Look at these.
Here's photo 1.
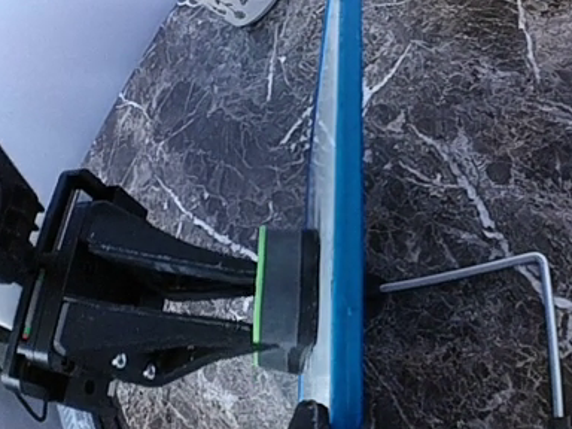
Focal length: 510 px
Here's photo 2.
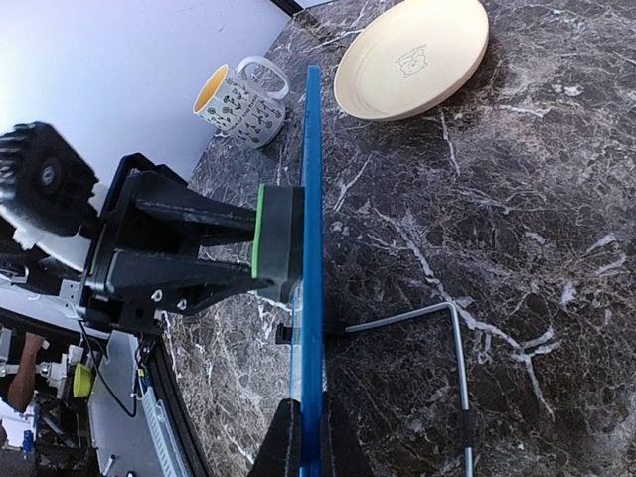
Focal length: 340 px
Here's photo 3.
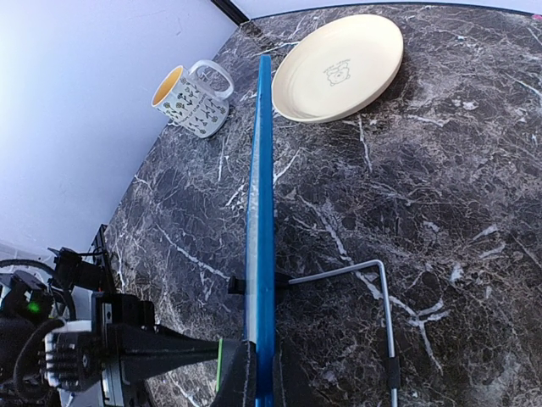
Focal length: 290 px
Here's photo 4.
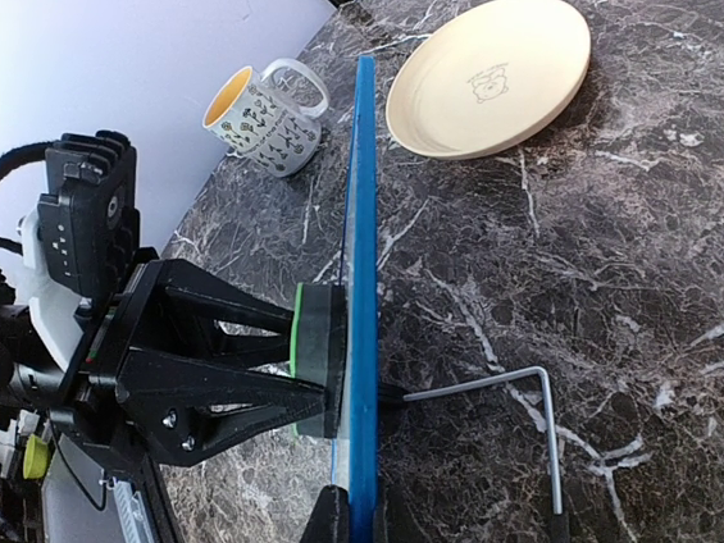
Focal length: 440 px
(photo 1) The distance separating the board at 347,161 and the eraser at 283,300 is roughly 7 centimeters.
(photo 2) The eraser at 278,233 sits 13 centimeters from the camera.
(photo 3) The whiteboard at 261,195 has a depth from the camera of 11 centimeters.
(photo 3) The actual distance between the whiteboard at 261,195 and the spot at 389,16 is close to 41 centimeters.
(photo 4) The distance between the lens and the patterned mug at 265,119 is 45 centimeters.
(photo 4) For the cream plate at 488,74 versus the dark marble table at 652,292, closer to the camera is the dark marble table.
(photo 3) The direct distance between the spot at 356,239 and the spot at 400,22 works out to 32 centimeters.
